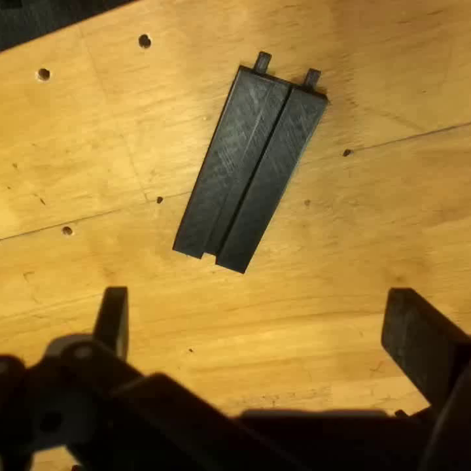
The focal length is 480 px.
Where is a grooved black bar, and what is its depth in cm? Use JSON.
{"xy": [260, 90], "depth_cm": 32.5}
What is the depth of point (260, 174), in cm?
35.1
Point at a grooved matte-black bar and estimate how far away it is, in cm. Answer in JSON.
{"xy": [303, 108], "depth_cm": 32.4}
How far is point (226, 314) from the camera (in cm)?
44.1
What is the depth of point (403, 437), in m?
0.09
